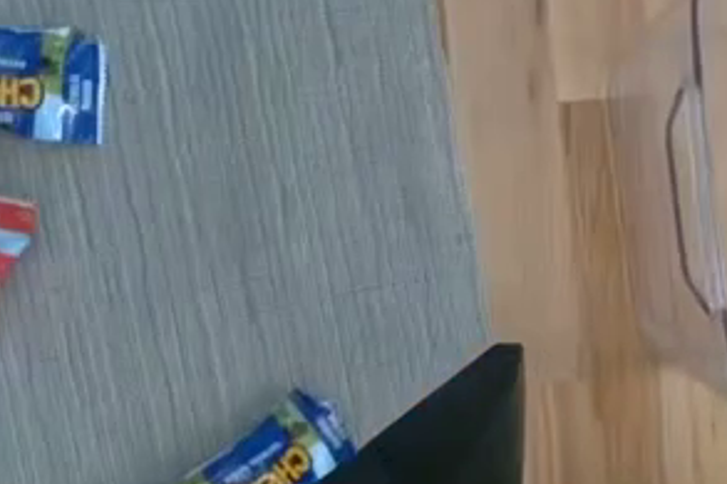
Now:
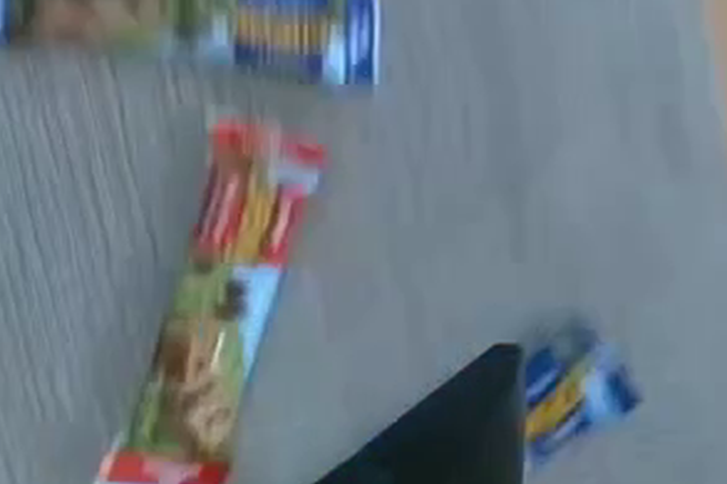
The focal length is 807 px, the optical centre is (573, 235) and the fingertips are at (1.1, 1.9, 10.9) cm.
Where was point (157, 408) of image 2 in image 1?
out of view
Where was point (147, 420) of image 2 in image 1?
out of view
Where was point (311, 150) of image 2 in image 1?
[19, 212]
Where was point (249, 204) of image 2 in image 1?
out of view
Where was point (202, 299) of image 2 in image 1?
out of view
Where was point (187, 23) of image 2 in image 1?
out of view
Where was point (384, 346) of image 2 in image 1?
[92, 419]
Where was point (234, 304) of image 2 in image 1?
out of view
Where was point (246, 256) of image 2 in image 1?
out of view
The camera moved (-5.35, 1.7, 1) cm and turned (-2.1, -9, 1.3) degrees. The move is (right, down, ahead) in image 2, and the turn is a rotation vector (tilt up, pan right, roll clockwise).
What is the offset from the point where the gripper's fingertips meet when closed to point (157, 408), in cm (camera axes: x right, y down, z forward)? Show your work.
In image 1: out of view, so can't triangulate
Depth by eye: about 28.6 cm
Right of the camera: about -14.9 cm
Down from the camera: about 6.2 cm
Offset = (right, down, depth) - fingertips = (-14.9, 6.2, 28.6) - (1.1, 1.9, 10.9) = (-16.0, 4.3, 17.7) cm
Between the fingers? no
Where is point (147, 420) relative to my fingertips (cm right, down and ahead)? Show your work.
In image 1: out of view, so can't triangulate
Depth by eye: about 28.7 cm
Right of the camera: about -15.3 cm
Down from the camera: about 6.7 cm
Offset = (right, down, depth) - fingertips = (-15.3, 6.7, 28.7) - (1.1, 1.9, 10.9) = (-16.4, 4.8, 17.8) cm
Between the fingers? no
